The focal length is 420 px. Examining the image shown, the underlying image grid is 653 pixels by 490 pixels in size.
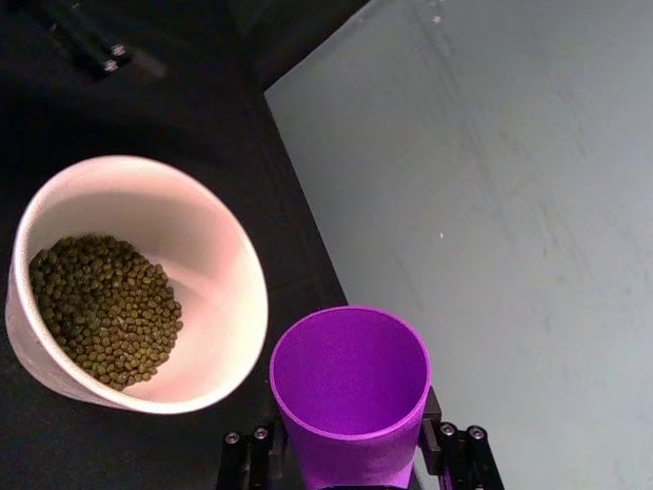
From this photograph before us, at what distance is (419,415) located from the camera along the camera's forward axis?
127 mm

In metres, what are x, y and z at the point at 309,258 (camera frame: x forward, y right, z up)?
(0.441, -0.018, -0.015)

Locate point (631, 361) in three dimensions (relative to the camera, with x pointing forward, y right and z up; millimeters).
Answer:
(582, 429, -165)

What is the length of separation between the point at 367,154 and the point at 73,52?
1.962 feet

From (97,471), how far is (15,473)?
0.121ft

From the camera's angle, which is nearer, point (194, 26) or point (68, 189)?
point (68, 189)

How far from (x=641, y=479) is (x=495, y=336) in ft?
0.88

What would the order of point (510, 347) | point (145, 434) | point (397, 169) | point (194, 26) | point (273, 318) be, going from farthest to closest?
point (397, 169)
point (510, 347)
point (194, 26)
point (273, 318)
point (145, 434)

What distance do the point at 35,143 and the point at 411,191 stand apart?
57.2 cm

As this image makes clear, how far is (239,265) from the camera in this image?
0.26 meters

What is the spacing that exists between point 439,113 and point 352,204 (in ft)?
0.72

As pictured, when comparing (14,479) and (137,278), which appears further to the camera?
(137,278)

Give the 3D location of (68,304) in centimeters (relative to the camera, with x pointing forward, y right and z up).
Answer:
(22.0, -13.9, -3.2)

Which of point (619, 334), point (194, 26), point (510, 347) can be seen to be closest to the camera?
point (194, 26)

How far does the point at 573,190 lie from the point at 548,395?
0.32 metres

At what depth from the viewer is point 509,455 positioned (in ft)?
2.23

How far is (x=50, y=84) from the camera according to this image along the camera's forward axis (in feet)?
0.93

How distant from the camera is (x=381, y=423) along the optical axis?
0.17 meters

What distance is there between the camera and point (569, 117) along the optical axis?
0.60m

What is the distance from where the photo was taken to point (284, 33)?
0.74 metres

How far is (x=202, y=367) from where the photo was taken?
0.768 ft

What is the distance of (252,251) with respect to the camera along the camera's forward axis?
262 mm

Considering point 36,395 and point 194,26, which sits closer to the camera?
point 36,395
